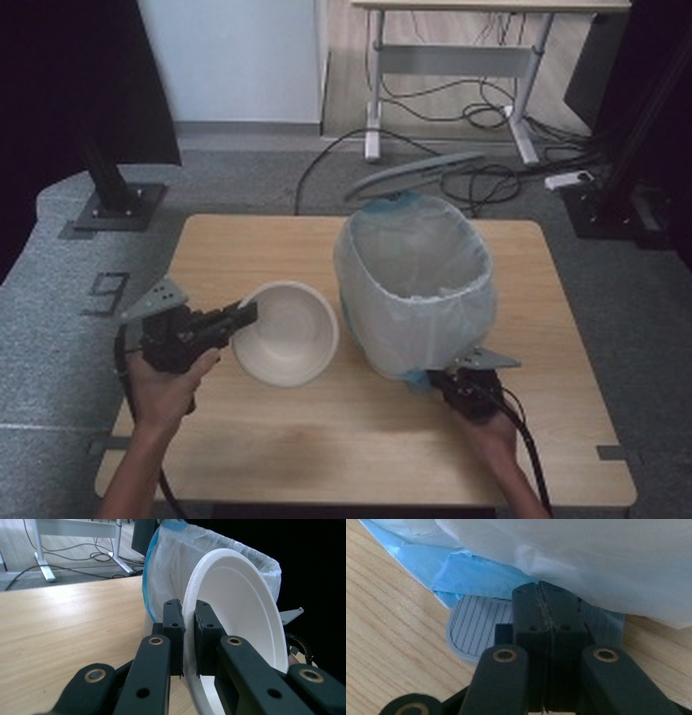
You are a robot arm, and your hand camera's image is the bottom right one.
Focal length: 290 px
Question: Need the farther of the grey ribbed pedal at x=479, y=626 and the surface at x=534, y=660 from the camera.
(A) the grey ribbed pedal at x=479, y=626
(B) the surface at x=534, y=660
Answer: A

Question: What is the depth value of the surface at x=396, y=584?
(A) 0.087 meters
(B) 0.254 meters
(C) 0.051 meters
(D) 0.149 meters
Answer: D

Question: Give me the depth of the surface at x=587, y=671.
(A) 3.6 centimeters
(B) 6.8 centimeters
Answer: B

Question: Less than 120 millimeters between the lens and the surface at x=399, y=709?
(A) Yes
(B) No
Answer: A

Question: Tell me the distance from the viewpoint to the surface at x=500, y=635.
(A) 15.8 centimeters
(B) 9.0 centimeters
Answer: B

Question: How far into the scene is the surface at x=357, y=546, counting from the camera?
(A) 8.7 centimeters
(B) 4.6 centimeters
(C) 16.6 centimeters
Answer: C

